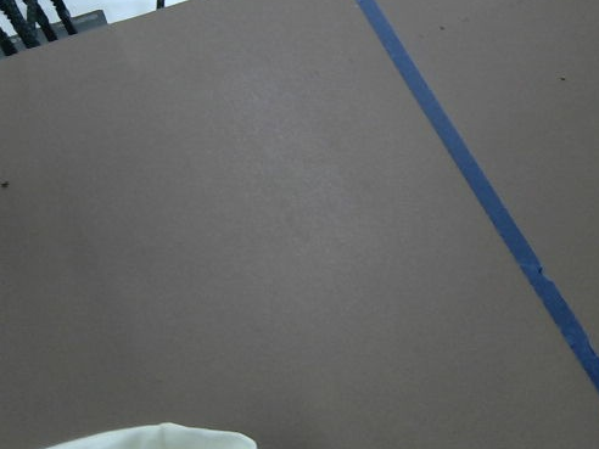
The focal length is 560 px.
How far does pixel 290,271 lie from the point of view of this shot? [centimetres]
26.1 centimetres.
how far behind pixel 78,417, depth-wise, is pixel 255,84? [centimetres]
7.1 centimetres.
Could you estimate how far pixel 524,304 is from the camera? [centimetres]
25.2 centimetres.
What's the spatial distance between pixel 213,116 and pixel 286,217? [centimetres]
7.1 centimetres.
